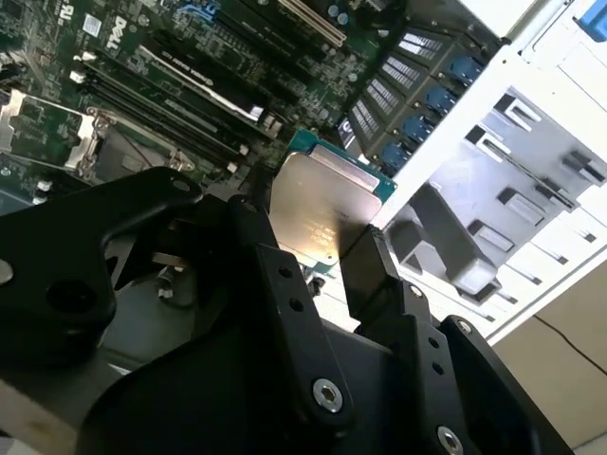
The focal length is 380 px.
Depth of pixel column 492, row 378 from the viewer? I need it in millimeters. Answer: 96 mm.
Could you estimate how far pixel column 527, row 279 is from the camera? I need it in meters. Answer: 0.482 m.
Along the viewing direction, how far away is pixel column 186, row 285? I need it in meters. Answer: 0.409 m.
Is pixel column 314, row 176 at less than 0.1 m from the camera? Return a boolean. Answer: False
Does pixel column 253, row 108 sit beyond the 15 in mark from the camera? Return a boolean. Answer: False
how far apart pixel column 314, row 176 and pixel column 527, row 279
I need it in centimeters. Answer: 45.6 cm.
